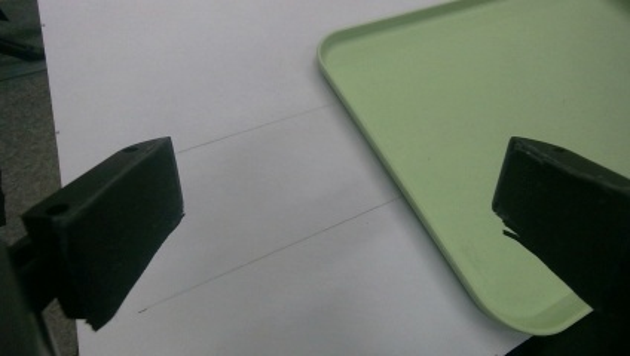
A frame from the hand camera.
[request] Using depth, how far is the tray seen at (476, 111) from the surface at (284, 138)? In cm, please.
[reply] I get 15.7 centimetres.
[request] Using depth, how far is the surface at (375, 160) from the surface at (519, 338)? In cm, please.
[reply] I get 14.2 centimetres.
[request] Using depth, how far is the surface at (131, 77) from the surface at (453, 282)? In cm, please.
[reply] I get 28.3 centimetres.
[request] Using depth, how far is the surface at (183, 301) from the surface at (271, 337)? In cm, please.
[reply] I get 5.5 centimetres.
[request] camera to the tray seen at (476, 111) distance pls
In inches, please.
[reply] 10.3 inches or so.
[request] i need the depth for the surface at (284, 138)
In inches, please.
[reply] Roughly 9.6 inches from the viewpoint.
